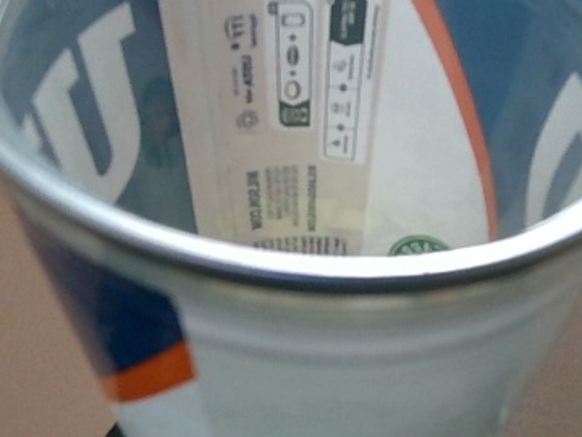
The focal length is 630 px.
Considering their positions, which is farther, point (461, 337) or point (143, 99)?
point (143, 99)

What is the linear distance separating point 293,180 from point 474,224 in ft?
0.14

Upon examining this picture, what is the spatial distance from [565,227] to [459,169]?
0.239ft

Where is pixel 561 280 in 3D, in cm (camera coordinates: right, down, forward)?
(3.1, 0.7, 6.9)

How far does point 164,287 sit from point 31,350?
0.23 metres

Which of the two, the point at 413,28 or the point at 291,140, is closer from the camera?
the point at 413,28

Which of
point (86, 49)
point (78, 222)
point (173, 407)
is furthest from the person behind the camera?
point (86, 49)

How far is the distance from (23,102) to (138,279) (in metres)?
0.04

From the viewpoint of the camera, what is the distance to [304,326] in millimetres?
63

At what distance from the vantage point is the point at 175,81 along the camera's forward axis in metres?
0.12

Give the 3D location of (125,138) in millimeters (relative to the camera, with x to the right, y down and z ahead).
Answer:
(-30, -15, 119)

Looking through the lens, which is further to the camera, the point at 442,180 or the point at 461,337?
the point at 442,180

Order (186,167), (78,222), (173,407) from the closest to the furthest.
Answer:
(78,222), (173,407), (186,167)

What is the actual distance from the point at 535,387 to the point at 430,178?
15.4 cm

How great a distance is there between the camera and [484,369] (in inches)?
3.03

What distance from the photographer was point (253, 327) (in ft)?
0.21

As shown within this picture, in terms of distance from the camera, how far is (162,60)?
0.12 metres

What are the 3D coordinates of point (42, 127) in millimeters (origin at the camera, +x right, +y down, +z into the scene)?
(-37, -14, 96)

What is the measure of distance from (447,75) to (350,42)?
21mm

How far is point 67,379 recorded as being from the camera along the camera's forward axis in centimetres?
25.8

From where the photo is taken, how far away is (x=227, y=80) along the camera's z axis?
130 mm

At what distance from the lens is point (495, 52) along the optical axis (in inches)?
4.54

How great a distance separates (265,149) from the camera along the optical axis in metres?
0.14
